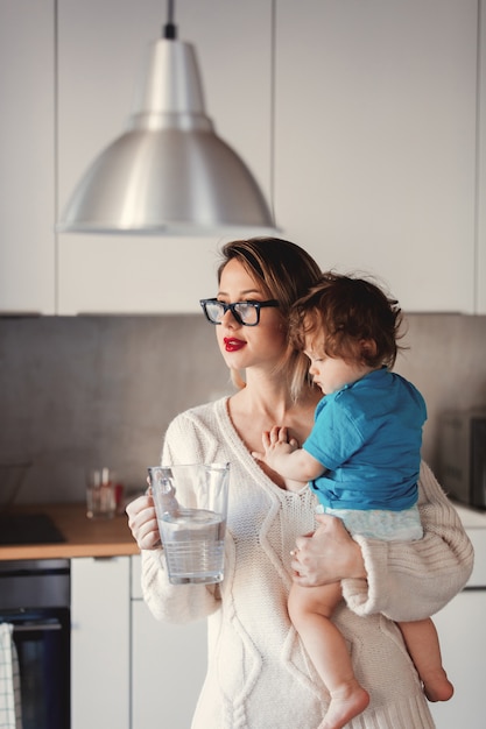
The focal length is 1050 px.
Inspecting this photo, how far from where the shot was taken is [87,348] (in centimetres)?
322

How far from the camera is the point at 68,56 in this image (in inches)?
111

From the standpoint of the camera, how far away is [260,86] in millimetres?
2902

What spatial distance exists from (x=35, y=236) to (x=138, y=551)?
88 cm

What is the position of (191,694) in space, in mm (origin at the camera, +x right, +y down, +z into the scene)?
(-132, 851, 2701)

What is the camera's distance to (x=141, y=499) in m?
1.61

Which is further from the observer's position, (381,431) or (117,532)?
(117,532)

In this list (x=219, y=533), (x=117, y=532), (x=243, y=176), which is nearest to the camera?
(x=243, y=176)

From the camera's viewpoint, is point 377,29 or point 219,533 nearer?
point 219,533

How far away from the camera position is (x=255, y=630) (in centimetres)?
163

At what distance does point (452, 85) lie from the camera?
2990 millimetres

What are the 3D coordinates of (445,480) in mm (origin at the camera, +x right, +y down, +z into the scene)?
(636, 363, 3289)

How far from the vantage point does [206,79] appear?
9.48 feet

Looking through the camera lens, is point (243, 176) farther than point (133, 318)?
No

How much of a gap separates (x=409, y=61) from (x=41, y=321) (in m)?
1.33

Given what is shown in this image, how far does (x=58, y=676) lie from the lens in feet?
8.61

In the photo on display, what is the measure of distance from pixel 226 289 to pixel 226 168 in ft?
1.98

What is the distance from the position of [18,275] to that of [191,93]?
1.73 m

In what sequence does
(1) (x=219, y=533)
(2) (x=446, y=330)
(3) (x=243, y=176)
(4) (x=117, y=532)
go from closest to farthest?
(3) (x=243, y=176)
(1) (x=219, y=533)
(4) (x=117, y=532)
(2) (x=446, y=330)

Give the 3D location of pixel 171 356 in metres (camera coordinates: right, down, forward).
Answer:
(-0.22, -0.02, 3.26)

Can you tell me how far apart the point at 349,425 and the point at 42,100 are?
1.60m

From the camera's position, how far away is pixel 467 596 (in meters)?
2.81

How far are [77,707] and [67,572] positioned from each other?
0.34 m
